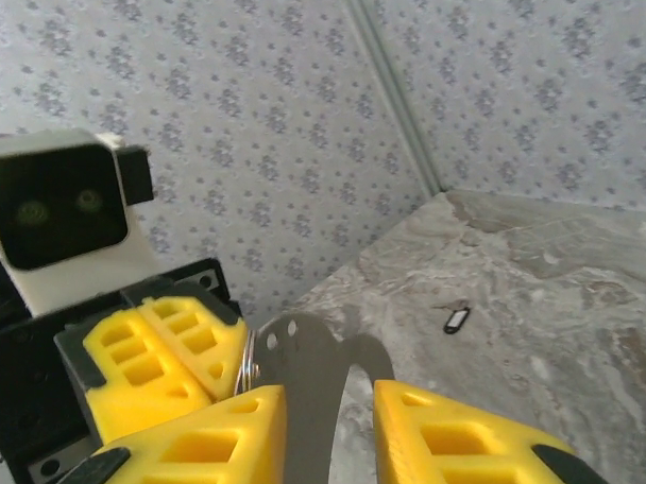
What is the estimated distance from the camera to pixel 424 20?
2.220ft

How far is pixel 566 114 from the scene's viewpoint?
0.563m

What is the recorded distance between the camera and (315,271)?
84.8cm

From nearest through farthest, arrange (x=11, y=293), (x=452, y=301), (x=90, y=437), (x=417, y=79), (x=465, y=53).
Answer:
1. (x=90, y=437)
2. (x=11, y=293)
3. (x=452, y=301)
4. (x=465, y=53)
5. (x=417, y=79)

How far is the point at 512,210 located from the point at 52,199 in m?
0.674

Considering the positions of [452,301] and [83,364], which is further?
[452,301]

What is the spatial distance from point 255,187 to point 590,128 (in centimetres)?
53.0

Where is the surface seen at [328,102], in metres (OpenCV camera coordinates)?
(0.011, -0.266, 0.793)

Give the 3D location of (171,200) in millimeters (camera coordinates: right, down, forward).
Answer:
(-258, -72, 709)

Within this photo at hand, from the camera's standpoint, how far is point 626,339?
398mm

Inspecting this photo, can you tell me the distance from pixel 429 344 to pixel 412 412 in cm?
47.2

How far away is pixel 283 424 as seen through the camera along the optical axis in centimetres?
8.9

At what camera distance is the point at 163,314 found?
0.492 ft

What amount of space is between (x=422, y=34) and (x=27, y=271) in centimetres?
71.5

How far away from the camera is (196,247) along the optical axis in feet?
2.429

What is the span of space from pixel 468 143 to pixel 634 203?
29.1cm

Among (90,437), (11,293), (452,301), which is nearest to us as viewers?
(90,437)

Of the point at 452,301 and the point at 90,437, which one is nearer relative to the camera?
the point at 90,437

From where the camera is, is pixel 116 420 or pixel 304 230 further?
pixel 304 230

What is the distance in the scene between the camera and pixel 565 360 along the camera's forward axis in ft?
1.346

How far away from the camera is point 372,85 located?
0.822 m

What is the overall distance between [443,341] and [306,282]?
381 mm

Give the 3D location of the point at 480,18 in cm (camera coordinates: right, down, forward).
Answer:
(22.5, -31.9, 58.8)
